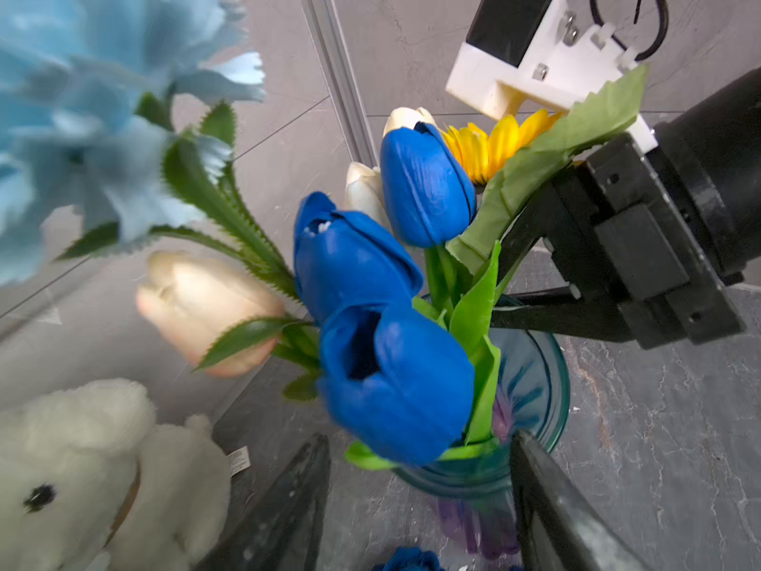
**If a sonar at the camera pinged, whose echo would come back last, the sunflower at 495,143 or the white plush bear at 61,470? Format: JSON**
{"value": "the white plush bear"}

**First claim: the white plush bear at 61,470 is not nearer the camera than the sunflower at 495,143. Second claim: the sunflower at 495,143 is not nearer the camera than the white plush bear at 61,470. Which is mistaken, the first claim or the second claim? Format: JSON**
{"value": "the second claim"}

**Which of the sunflower at 495,143 or the white plush bear at 61,470 would a wiper moving downward from the image's top border reach sooner? Format: JSON**
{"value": "the sunflower"}

**Sweeping your eyes across the image from left to right, which do you reach first, the white plush bear at 61,470 or the sunflower at 495,143? Format: JSON**
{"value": "the white plush bear"}

**Cutting a strip off one side of this photo to lose the white plush bear at 61,470 but keep the sunflower at 495,143, which side should I cut, right or left? Format: JSON**
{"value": "left"}

